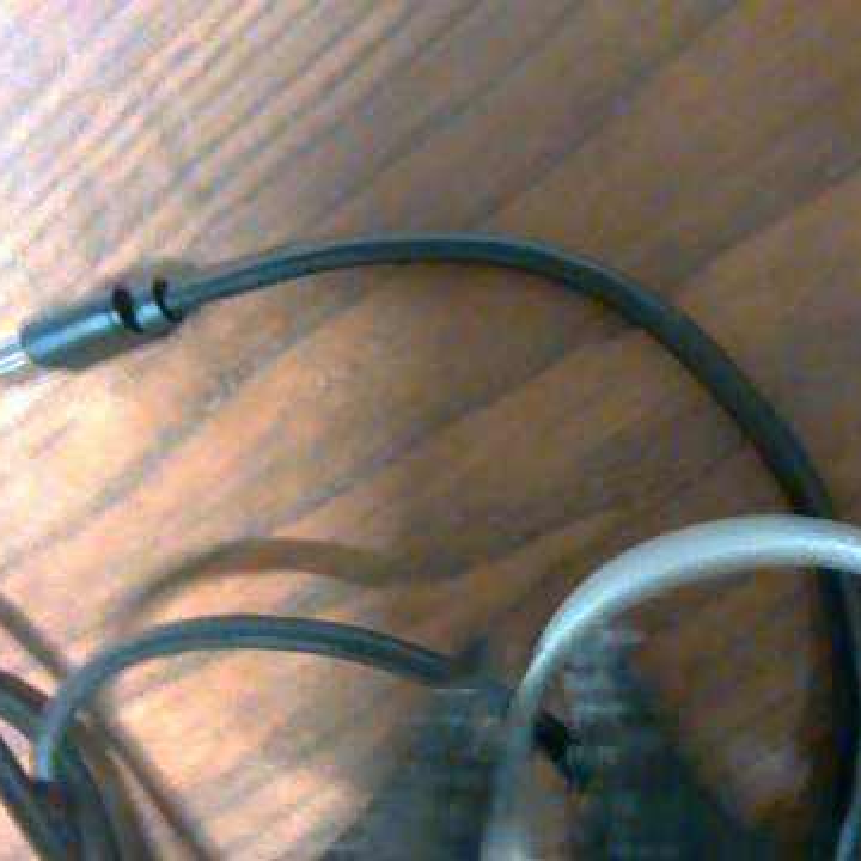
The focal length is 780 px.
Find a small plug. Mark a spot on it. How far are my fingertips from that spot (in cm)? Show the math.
Where the fingertips would meet: pixel (517, 712), depth ≈ 9.5 cm
Small plug: pixel (87, 331), depth ≈ 13.6 cm
Ahead = object depth - fingertip depth = 13.6 - 9.5 = 4.1 cm
Right of the fingertips ≈ -7.6 cm
Down from the fingertips ≈ -5.2 cm
Total distance = √(ahead² + right² + down²) = √(4.1² + (-7.6)² + (-5.2)²) = 10.1 cm
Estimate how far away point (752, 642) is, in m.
0.099
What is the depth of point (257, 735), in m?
0.124
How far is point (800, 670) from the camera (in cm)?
9.7
